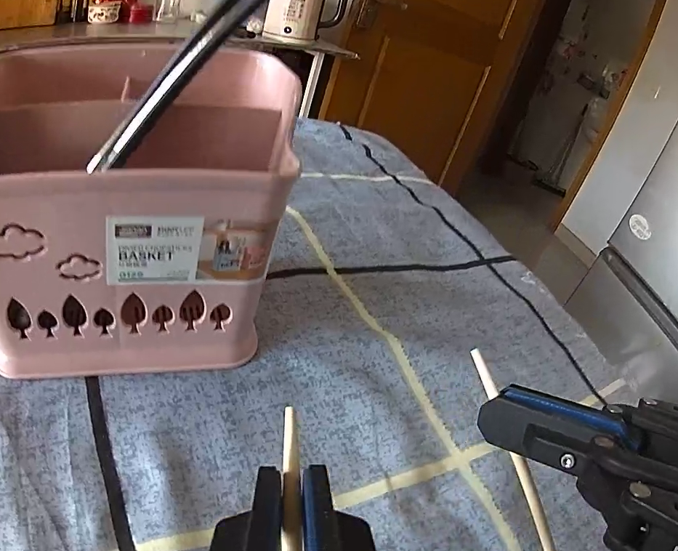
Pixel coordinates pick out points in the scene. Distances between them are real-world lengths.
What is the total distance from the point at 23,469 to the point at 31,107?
0.154m

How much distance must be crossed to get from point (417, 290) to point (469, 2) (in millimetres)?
1479

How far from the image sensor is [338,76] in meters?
1.335

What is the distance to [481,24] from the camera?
141.5cm

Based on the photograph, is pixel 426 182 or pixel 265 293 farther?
pixel 426 182

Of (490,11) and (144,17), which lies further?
(490,11)

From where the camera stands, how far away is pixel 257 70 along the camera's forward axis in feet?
0.690

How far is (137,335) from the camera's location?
7.63 inches

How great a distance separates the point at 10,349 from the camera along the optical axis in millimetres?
169

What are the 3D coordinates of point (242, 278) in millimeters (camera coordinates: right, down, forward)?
(-42, 1, 194)

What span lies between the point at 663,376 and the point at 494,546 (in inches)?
33.30

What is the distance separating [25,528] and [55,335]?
9.0 centimetres

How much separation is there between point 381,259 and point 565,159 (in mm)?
3996

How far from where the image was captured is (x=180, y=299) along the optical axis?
19.0 cm

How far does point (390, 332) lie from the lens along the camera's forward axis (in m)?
0.274

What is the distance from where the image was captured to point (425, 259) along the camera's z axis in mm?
366

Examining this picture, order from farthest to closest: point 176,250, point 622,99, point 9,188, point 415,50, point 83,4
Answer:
point 622,99 → point 415,50 → point 83,4 → point 176,250 → point 9,188

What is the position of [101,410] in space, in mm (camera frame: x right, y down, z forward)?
(-108, 58, 176)

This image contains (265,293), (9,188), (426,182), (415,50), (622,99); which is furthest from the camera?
(622,99)

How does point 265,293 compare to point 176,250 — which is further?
point 265,293

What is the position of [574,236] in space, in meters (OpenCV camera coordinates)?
(1.525, -0.314, 2.623)

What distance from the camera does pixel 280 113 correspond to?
0.630 ft

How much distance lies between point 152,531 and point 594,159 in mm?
2953
